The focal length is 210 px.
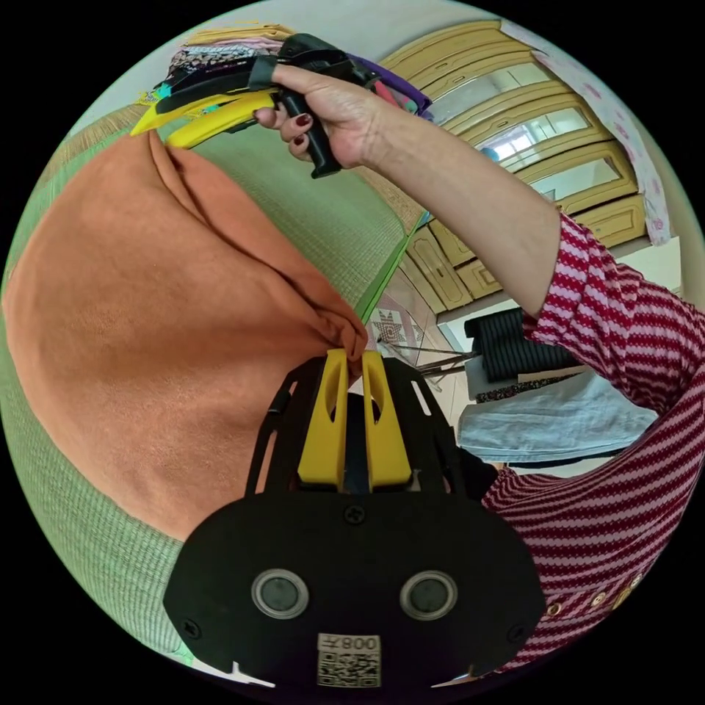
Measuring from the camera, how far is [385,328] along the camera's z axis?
5.829ft

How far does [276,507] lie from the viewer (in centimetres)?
4.7

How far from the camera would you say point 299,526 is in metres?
0.043

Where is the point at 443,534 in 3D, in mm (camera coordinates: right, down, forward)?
(23, 48, 40)

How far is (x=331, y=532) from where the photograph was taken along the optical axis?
0.042 meters

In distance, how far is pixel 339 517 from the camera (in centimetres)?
4.6

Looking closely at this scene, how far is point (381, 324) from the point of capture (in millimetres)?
1751

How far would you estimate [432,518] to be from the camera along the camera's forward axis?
4.4 cm

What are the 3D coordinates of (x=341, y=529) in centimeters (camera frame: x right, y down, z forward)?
(-0.4, 4.5, 4.3)

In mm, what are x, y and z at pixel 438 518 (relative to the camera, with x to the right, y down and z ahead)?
(23, 45, 44)

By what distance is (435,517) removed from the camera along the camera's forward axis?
0.045 m

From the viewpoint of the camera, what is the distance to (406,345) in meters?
1.890
